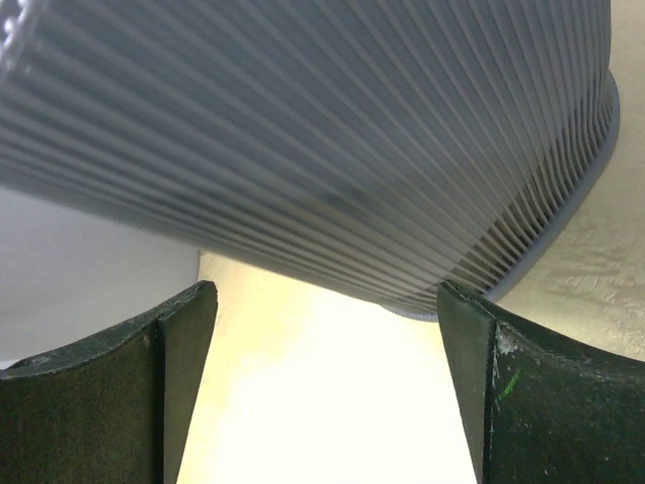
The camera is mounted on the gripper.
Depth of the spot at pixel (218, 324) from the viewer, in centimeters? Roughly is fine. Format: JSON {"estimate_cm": 45}
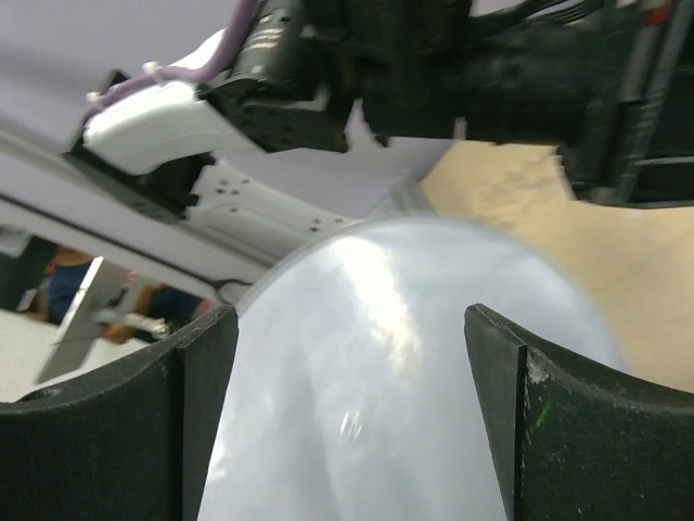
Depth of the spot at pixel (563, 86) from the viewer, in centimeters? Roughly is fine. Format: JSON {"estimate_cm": 19}
